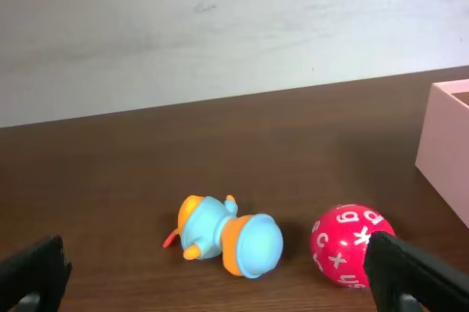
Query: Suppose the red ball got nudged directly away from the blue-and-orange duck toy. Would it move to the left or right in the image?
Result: right
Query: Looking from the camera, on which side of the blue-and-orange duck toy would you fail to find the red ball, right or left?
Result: left
